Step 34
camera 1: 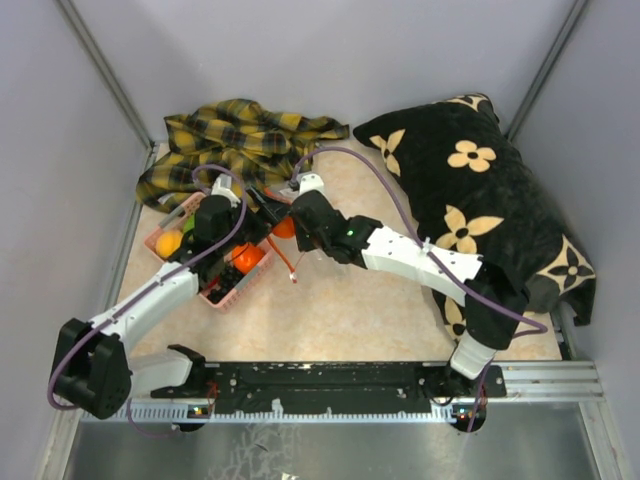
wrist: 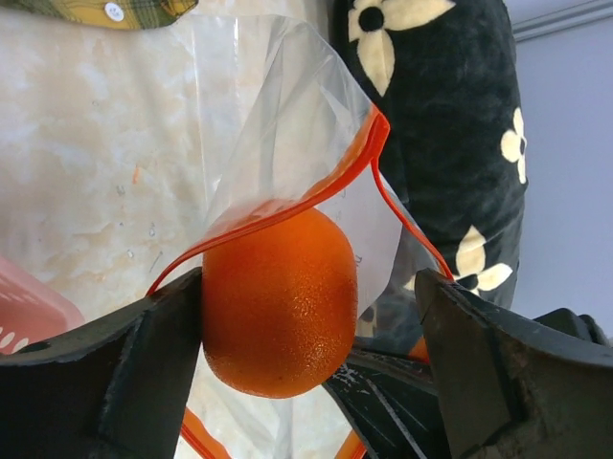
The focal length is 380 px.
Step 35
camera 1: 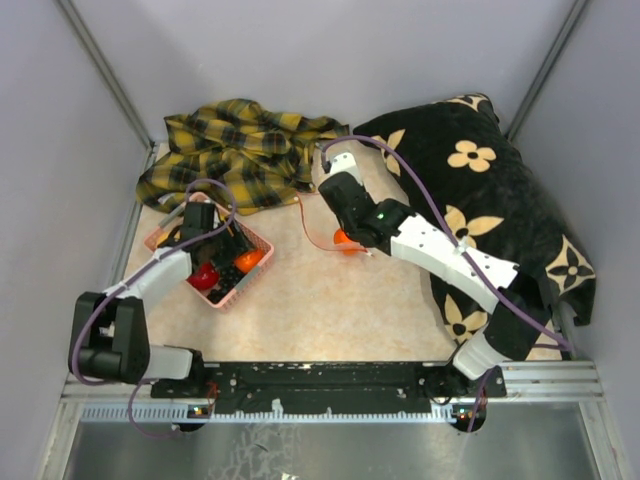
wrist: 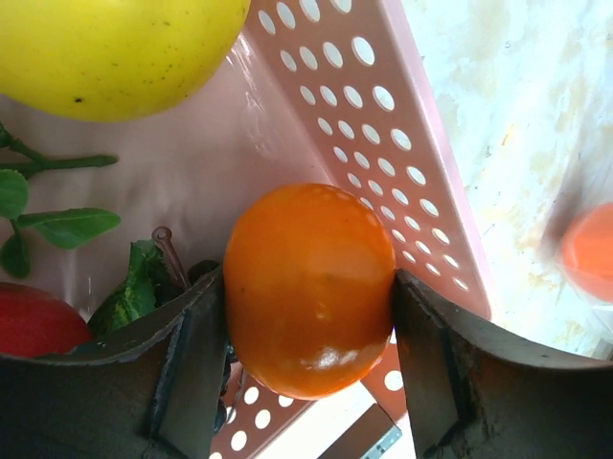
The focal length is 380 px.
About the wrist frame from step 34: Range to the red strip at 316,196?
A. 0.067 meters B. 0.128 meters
B
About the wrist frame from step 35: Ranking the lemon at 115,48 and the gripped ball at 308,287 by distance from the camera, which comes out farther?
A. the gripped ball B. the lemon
A
